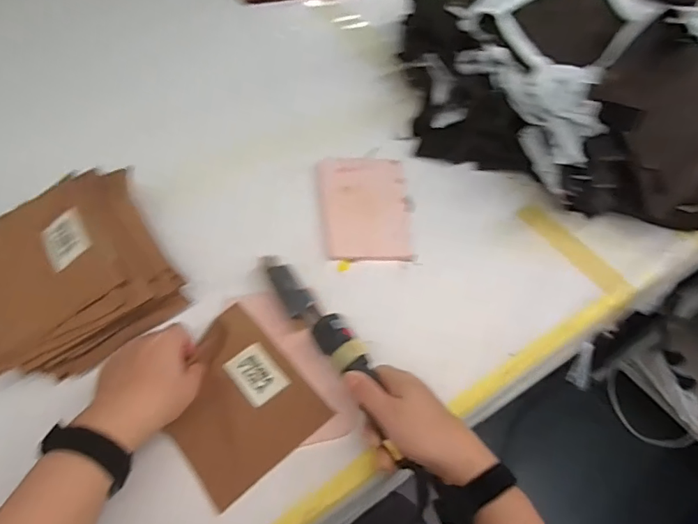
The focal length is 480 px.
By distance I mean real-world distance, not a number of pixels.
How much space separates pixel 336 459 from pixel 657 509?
1.173m

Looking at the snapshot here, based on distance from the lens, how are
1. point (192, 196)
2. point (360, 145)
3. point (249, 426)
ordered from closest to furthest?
point (249, 426)
point (192, 196)
point (360, 145)

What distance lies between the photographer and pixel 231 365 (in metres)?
0.485

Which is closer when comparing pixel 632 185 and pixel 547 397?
pixel 632 185

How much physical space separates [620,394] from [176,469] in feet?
3.972

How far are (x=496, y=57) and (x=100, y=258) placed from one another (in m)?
0.566

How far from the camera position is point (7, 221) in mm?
531

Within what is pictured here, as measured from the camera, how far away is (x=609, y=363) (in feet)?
4.159

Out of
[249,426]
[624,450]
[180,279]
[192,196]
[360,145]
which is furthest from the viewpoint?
[624,450]

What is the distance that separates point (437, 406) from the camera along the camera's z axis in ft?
1.344

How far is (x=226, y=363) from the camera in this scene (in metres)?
0.485

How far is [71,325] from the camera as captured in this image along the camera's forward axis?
44.2cm

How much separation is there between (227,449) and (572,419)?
3.894 feet

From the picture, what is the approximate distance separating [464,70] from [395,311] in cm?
37.8

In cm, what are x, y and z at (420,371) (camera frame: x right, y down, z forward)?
(7.8, 12.0, 52.4)

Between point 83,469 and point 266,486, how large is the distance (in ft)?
0.559

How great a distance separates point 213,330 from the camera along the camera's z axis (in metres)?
0.507

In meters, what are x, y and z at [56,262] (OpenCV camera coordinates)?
(-0.296, 0.000, 0.473)

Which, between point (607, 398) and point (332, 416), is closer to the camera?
point (332, 416)

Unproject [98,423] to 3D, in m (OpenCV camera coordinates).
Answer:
(-0.193, 0.124, 0.354)

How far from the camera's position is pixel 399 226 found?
636 millimetres

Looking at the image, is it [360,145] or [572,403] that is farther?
[572,403]

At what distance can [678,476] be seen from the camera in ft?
3.891
